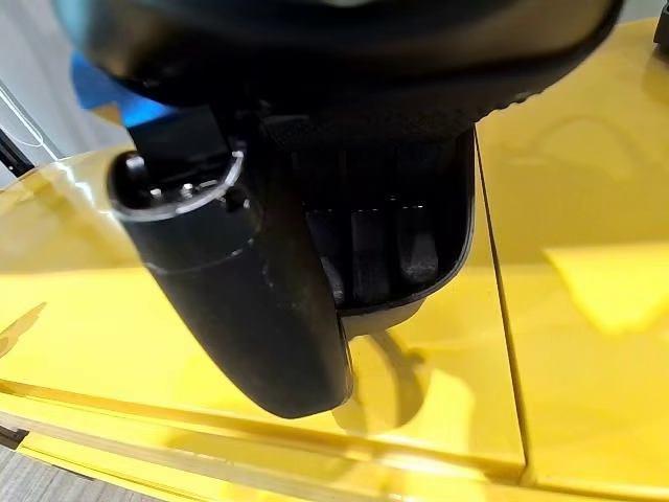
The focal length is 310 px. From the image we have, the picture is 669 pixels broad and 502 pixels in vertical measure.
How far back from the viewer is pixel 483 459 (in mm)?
100

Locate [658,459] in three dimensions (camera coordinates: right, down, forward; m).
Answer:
(0.093, 0.057, 0.087)

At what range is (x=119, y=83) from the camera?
0.157 ft

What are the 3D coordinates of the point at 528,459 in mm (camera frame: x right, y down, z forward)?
(60, 61, 97)

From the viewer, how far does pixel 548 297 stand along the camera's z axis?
0.437 feet

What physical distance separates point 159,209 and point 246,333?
2.6 centimetres

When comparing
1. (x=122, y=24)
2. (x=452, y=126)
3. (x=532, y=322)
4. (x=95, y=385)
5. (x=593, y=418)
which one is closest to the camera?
(x=122, y=24)

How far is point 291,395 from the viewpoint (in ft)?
0.24

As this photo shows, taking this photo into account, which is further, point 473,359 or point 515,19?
point 473,359

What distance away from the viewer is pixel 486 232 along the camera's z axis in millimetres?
169

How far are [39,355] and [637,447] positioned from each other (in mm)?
300

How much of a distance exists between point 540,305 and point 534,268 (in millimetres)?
21

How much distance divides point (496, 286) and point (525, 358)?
35 mm

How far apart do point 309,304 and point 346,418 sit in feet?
0.25

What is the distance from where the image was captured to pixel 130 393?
16.0 cm

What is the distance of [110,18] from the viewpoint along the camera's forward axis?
0.04 meters

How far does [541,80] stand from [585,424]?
0.10 m

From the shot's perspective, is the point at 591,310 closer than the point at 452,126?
No

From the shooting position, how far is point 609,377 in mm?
107

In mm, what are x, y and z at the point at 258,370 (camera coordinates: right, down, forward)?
(-16, 23, 66)

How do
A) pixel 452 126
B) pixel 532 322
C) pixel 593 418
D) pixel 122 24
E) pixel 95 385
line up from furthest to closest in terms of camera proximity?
pixel 95 385, pixel 532 322, pixel 593 418, pixel 452 126, pixel 122 24

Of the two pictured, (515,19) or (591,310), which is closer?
(515,19)

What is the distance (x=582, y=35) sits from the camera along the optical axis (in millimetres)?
44
